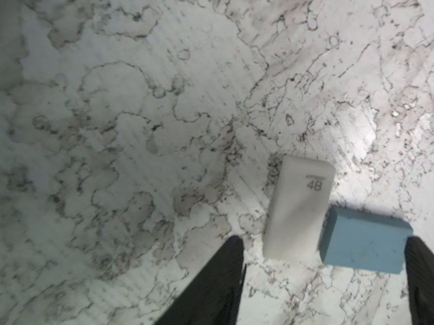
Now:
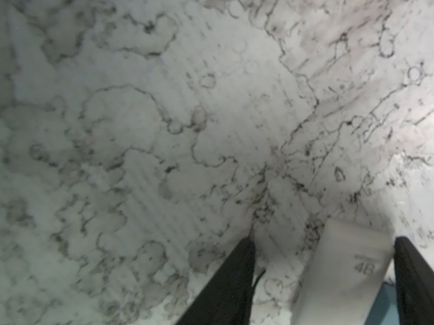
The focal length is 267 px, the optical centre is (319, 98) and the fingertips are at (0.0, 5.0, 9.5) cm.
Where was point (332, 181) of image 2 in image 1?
[285, 125]
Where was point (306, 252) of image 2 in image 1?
[270, 187]
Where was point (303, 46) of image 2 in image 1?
[254, 25]
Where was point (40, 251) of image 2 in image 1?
[38, 213]
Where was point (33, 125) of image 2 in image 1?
[38, 99]
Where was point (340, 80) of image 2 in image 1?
[282, 48]
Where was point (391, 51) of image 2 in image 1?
[315, 26]
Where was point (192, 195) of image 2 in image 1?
[175, 148]
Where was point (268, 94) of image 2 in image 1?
[230, 61]
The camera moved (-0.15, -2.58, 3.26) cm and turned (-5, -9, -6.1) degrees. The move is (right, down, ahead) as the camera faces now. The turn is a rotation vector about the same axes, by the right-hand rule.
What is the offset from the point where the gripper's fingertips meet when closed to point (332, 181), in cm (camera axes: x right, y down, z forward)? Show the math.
Same point in image 1: (285, 125)
Lens distortion: small
With the camera's turn undone = (285, 125) rotated by (5, 9, 6.1) degrees = (326, 100)
Parallax in y = 100 − 181 = -81 px
Pixels from centre = 100 − 98 = 2 px
Depth = (focal length × move down − pixels from centre × move ahead) ÷ parallax = (267 × (-2.58) − 2 × 3.26) ÷ (-81) = (-688.86 − 6.52) ÷ (-81) = -695.38 ÷ (-81) = 8.6 cm
Right of the camera ≈ 0.4 cm
Down from the camera ≈ 2.5 cm
From the fingertips = (right, down, depth) − fingertips = (0.4, 2.5, 8.6) − (0.0, 5.0, 9.5) = (0.4, -2.5, -0.9) cm
Is that point where the fingertips would close? no
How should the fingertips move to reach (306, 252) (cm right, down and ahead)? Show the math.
Same point in image 1: (270, 187)
Lens distortion: small
With the camera's turn undone = (270, 187) rotated by (5, 9, 6.1) degrees = (306, 157)
Parallax in y = 157 − 252 = -95 px
Pixels from centre = 157 − 98 = 59 px
Depth = (focal length × move down − pixels from centre × move ahead) ÷ parallax = (267 × (-2.58) − 59 × 3.26) ÷ (-95) = (-688.86 − 192.34) ÷ (-95) = -881.2 ÷ (-95) = 9.3 cm
Right of the camera ≈ -0.4 cm
Down from the camera ≈ 5.0 cm
From the fingertips = (right, down, depth) − fingertips = (-0.4, 5.0, 9.3) − (0.0, 5.0, 9.5) = (-0.4, 0.0, -0.2) cm
Is that point where the fingertips would close? yes
